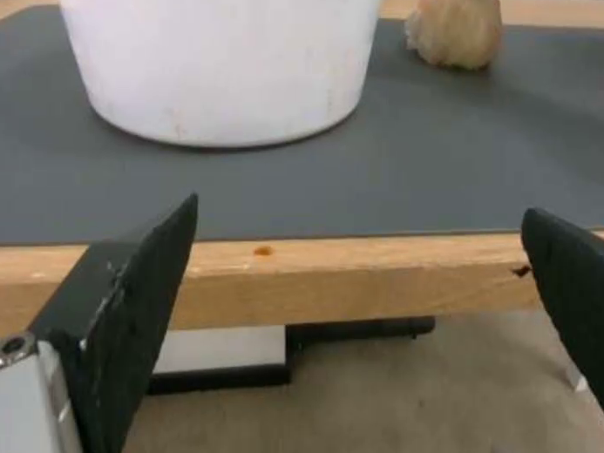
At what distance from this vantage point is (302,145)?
26.6 centimetres

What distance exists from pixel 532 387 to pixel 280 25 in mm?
1233

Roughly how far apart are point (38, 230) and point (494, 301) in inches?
8.65

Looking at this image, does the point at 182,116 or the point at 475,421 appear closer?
the point at 182,116

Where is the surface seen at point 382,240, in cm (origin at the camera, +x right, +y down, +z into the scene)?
(4.0, 0.5, 20.6)

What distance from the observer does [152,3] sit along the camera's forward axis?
0.212 m

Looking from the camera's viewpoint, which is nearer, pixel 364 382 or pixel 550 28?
pixel 550 28

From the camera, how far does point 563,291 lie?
0.105 meters

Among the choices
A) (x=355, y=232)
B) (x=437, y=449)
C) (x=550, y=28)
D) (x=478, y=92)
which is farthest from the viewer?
(x=437, y=449)

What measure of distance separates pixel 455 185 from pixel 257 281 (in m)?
0.124

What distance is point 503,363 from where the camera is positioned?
4.024 feet

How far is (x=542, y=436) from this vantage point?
41.56 inches

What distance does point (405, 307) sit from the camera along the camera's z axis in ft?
0.663

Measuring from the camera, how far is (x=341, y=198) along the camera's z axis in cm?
22.6

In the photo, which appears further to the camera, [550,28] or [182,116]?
[550,28]

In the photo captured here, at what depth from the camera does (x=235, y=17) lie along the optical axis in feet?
0.698

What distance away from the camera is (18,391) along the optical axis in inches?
2.78

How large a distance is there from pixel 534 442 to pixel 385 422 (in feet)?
1.252

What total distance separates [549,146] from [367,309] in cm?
17.5

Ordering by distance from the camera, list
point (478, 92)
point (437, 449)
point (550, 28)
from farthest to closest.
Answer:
point (437, 449) → point (550, 28) → point (478, 92)

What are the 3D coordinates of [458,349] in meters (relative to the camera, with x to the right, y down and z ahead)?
(0.478, 0.281, 1.262)

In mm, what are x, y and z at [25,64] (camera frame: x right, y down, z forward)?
(-226, -100, 356)

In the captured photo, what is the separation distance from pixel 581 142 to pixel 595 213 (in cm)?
8.2
